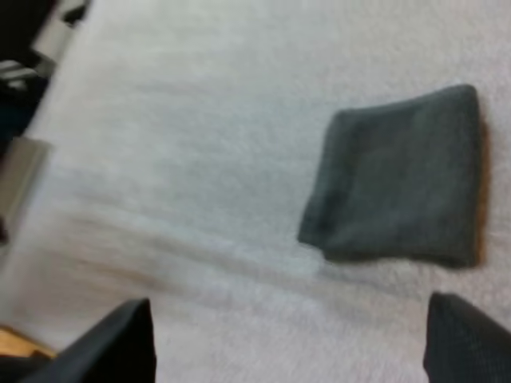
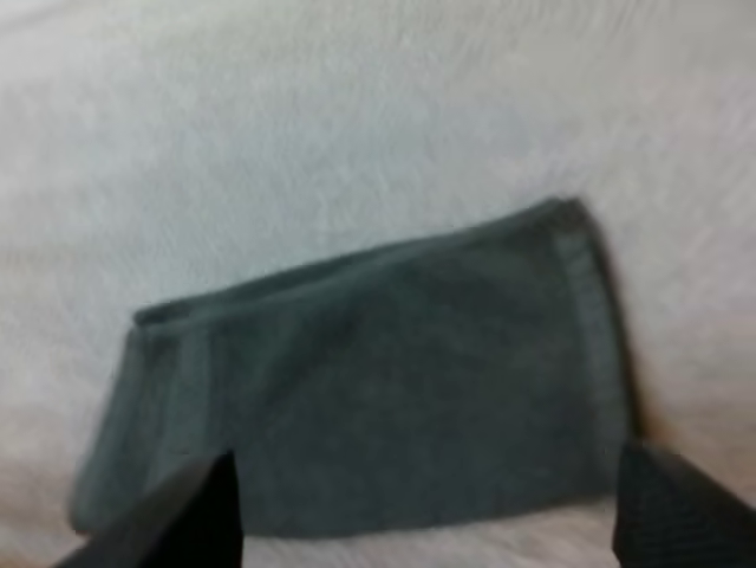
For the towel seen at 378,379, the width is 5.8 in.
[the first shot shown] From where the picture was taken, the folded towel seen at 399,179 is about 17.5 in away.
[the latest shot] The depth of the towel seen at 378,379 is 14.4 in.
